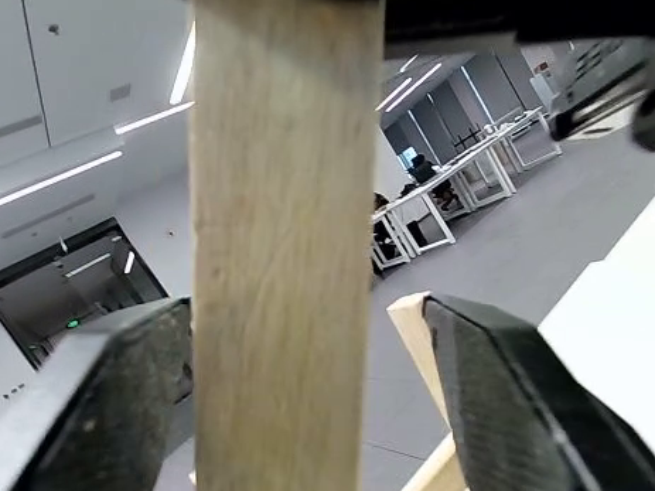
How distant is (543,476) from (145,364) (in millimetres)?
70

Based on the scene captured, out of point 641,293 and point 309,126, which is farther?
point 641,293

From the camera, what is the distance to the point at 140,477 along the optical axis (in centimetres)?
7.6

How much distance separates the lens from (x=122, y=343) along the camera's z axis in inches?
2.89

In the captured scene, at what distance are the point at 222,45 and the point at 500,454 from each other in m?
0.083

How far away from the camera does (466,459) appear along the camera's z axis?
8.3 cm

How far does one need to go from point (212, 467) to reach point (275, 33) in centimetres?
7.7

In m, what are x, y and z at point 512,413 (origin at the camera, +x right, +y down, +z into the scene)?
(0.029, 0.026, 0.064)

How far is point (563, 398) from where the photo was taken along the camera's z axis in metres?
0.060

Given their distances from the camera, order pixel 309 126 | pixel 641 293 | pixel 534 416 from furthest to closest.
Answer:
pixel 641 293 → pixel 309 126 → pixel 534 416

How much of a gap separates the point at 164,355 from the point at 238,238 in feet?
0.107

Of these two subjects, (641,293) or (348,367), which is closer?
(348,367)

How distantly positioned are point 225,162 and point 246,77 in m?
0.015

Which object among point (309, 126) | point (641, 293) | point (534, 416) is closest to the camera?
point (534, 416)

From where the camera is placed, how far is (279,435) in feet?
0.245

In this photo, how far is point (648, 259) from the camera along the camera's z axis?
0.522 m

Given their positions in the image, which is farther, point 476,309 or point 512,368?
point 476,309

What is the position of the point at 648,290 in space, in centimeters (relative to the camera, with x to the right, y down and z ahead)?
(35.4, 5.0, 46.8)

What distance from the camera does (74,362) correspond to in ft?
0.219

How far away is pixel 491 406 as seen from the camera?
7.0 cm

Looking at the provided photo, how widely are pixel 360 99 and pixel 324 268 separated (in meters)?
0.031

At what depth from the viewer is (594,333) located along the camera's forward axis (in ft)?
1.511

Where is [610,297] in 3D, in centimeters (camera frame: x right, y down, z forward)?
(33.2, 6.2, 49.8)
